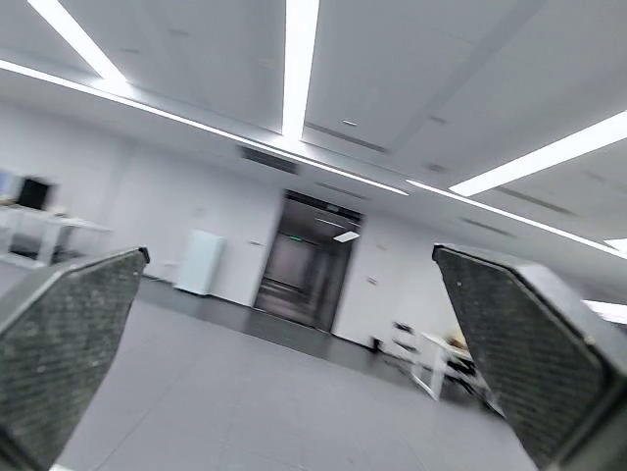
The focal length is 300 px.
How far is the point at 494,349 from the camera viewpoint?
6.8cm

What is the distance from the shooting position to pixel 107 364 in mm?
76

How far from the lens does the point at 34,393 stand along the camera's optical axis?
5.1 centimetres

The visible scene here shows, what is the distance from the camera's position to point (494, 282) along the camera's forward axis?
0.215 ft

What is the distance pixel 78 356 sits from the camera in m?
0.063

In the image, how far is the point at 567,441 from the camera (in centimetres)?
5.0

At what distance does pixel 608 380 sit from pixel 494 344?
0.024 metres

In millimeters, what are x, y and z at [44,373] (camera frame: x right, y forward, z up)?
(-47, 53, -23)

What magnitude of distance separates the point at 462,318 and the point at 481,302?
12 millimetres

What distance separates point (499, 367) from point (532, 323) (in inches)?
0.64

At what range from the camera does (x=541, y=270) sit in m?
0.061

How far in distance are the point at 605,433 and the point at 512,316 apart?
0.86 inches

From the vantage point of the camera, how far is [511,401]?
0.063m

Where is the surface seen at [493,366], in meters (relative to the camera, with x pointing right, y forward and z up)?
(0.043, 0.068, -0.028)

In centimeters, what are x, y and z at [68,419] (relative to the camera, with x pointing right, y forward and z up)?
(-4.8, 5.9, -3.5)

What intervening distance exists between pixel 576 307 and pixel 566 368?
1.1cm

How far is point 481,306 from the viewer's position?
2.81 inches
